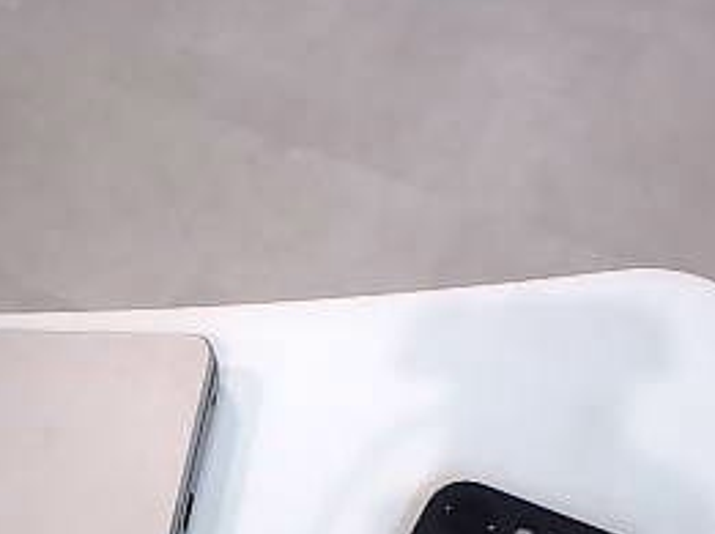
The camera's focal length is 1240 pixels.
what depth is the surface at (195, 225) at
I'd say 144.7 cm.
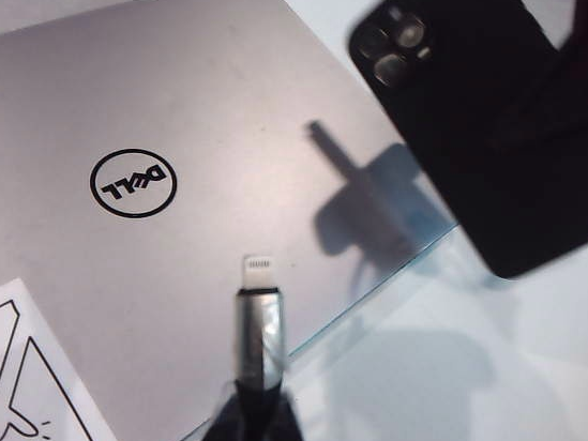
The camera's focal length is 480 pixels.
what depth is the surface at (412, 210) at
I'd say 28.4 cm.
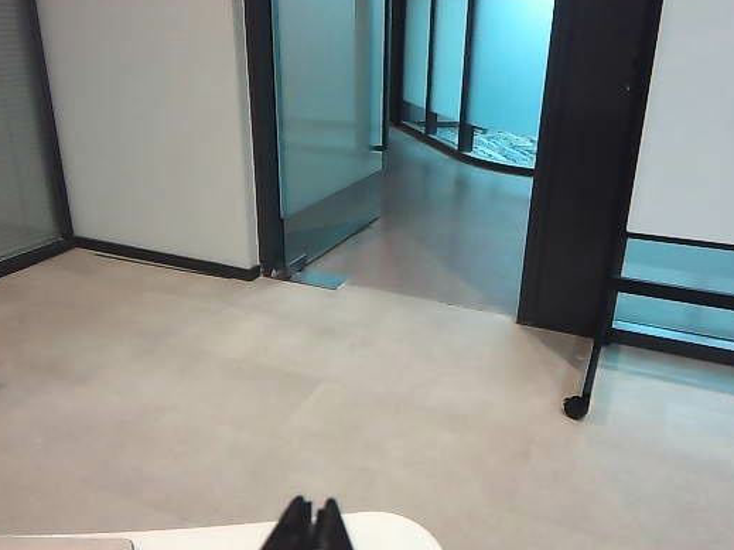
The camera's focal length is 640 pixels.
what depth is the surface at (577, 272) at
I'd say 215.3 cm.
